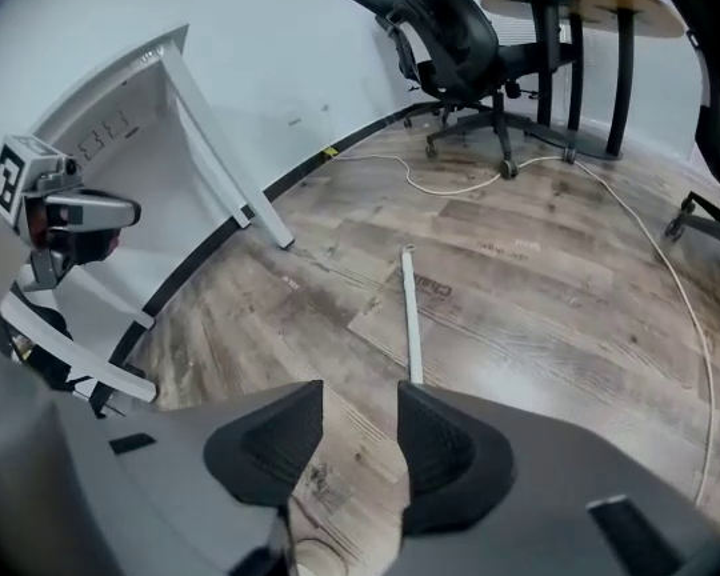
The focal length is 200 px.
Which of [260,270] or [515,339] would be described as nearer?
[515,339]

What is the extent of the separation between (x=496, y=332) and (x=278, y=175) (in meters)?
1.274

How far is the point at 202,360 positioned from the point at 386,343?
55.7 cm

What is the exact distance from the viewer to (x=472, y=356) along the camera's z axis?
29.9cm

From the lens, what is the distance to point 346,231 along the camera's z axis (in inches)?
24.88

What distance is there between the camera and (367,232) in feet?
1.945

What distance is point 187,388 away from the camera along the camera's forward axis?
17.88 inches

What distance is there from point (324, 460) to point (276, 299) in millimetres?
414

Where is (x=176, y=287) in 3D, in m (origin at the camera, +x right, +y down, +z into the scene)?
(-0.973, -0.004, 0.856)

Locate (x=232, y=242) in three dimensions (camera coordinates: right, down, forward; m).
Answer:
(-0.662, -0.239, 0.938)

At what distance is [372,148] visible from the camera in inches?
44.58

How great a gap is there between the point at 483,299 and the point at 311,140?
1.331m

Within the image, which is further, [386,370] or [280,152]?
[280,152]

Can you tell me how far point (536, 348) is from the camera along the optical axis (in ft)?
0.865

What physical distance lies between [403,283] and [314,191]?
2.571 feet

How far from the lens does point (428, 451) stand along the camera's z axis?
0.076 meters

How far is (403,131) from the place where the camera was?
122.7 cm

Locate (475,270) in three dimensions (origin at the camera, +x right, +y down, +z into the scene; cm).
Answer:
(24.6, -3.9, 39.5)

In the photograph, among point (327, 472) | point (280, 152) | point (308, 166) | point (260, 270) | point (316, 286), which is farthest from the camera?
point (308, 166)

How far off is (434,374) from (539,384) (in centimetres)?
17.2

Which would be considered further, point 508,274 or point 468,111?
point 468,111

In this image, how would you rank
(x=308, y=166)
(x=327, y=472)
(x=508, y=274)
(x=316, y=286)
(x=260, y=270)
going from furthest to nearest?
(x=308, y=166)
(x=260, y=270)
(x=316, y=286)
(x=508, y=274)
(x=327, y=472)

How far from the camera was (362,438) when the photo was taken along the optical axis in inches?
11.01
